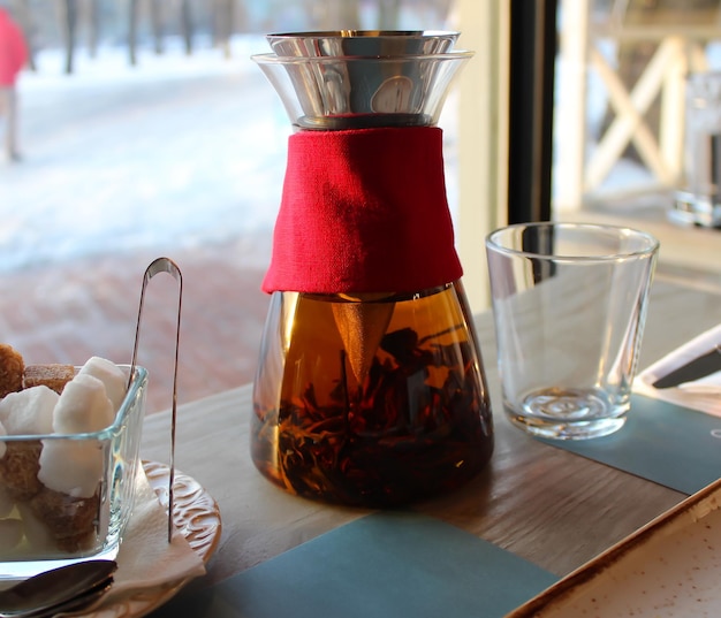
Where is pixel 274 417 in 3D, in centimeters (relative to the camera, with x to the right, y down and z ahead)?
(-4, 6, 45)

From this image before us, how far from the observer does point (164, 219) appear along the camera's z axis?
2.56m

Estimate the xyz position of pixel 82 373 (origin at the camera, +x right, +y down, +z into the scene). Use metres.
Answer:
(-0.12, 0.03, 0.36)

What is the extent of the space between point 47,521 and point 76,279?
7.13 feet

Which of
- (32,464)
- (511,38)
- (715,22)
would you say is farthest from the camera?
(715,22)

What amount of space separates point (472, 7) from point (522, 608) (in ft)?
3.66

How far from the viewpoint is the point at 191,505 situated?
1.38 ft

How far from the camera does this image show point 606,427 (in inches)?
20.8

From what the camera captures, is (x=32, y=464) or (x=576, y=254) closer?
(x=32, y=464)

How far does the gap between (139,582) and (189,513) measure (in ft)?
0.24

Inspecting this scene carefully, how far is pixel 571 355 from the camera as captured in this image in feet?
1.77

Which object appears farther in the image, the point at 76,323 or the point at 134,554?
the point at 76,323

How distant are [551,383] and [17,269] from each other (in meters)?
2.12

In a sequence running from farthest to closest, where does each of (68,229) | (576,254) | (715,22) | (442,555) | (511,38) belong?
1. (68,229)
2. (715,22)
3. (511,38)
4. (576,254)
5. (442,555)

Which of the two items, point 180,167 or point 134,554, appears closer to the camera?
point 134,554

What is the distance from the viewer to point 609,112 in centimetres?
204

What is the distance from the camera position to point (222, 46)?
2.12 meters

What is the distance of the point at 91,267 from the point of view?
246cm

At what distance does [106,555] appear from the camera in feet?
1.20

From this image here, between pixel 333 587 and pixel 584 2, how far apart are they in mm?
1651

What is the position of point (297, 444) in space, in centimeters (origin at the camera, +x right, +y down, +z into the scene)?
(-3, 7, 44)

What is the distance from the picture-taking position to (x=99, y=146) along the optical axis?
7.88ft

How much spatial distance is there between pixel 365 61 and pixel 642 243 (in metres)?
0.24
